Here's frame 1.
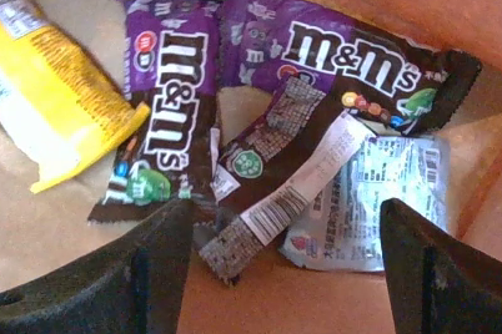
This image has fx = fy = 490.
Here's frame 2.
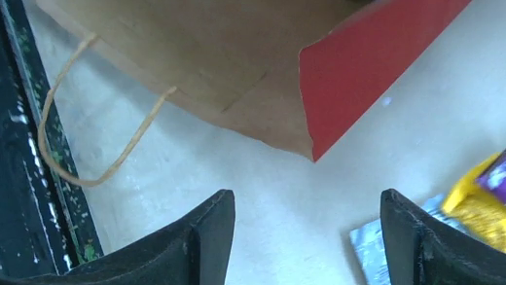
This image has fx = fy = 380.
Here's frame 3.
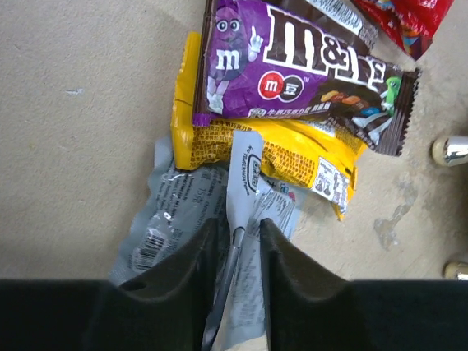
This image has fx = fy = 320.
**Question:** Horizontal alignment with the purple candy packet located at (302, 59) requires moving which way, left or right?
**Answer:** right

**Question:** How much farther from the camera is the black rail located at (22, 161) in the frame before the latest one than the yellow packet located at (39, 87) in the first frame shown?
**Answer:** 1.9 in

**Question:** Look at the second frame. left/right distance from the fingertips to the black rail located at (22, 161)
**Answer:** 8.0 in to the left

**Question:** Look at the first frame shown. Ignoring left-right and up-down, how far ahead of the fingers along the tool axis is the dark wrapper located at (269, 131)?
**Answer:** 3.2 in

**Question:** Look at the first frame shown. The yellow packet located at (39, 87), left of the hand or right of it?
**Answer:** left

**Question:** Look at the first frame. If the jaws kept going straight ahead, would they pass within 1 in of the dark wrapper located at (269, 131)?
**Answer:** no

